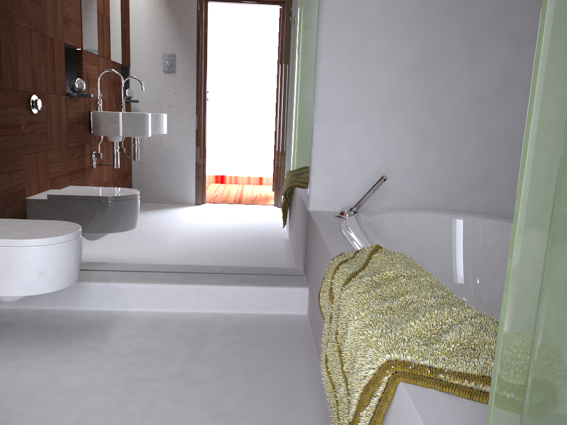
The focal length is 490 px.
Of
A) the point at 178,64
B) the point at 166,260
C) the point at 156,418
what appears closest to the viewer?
the point at 156,418

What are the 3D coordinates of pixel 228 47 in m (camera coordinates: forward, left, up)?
(2.16, 0.24, 0.73)

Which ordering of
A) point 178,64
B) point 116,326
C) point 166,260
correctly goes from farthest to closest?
point 166,260
point 178,64
point 116,326

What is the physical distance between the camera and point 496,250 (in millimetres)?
2108

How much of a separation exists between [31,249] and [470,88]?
6.42ft

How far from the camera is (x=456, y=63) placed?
88.5 inches

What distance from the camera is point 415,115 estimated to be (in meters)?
2.28

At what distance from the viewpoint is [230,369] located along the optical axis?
1729 millimetres

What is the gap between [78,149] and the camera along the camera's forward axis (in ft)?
7.27

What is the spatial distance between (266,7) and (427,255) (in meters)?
1.31

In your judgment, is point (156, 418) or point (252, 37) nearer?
point (156, 418)

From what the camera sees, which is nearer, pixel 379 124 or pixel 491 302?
pixel 491 302

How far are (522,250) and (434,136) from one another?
6.14ft

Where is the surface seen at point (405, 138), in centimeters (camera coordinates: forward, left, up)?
(230, -57, 35)

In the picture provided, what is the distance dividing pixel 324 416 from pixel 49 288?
1.04 m

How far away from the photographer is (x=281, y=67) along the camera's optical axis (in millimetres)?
2192

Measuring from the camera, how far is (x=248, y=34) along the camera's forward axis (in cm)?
216

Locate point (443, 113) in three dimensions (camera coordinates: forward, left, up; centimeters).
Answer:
(229, -75, 46)

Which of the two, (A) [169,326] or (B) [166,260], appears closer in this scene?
(A) [169,326]

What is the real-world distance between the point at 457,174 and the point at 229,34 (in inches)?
48.8

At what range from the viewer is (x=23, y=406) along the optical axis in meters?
1.47

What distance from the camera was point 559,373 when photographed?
0.50 meters

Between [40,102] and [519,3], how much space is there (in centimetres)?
218
